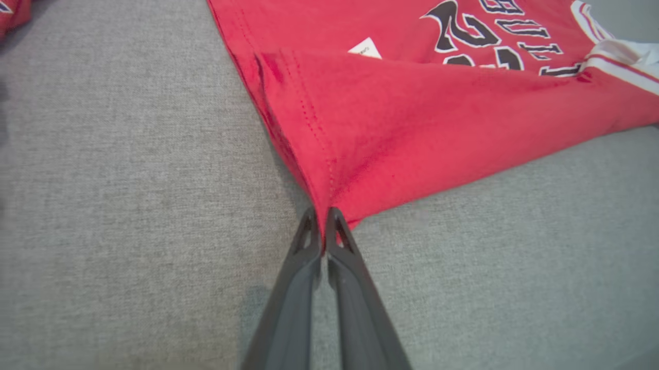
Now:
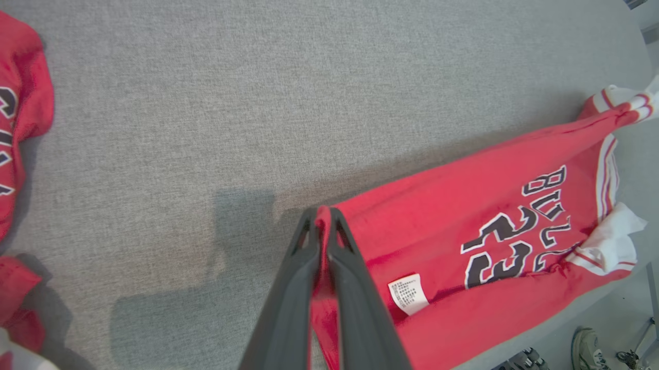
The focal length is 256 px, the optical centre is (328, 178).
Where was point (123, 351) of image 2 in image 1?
[43, 190]
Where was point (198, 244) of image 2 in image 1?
[169, 89]
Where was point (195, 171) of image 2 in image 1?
[184, 32]
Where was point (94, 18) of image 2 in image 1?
out of view
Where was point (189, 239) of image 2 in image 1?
[161, 83]
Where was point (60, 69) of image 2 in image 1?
out of view
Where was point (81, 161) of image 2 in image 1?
[84, 16]
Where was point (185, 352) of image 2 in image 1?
[116, 205]
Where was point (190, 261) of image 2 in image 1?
[155, 103]
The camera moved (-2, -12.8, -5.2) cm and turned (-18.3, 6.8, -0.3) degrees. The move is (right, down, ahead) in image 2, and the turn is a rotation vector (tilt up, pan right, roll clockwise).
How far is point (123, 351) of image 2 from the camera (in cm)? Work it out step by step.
Match in image 1: (43, 190)
Lens distortion: too large to triangulate
Depth: about 14.0 cm
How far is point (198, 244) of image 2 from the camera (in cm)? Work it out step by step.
Match in image 1: (169, 89)
Lens distortion: small
Without the rotation = (169, 89) rotated by (18.3, -6.8, 0.3) degrees = (84, -36)
Parallax in y = -36 - 244 = -280 px
Pixels from centre = -36 - 178 = -214 px
Depth = (focal length * move down - pixels from centre * move ahead) / parallax = (256 * (-12.8) - (-214) * (-5.2)) / (-280) = (-3276.8 - 1112.8) / (-280) = -4389.6 / (-280) = 15.7 cm
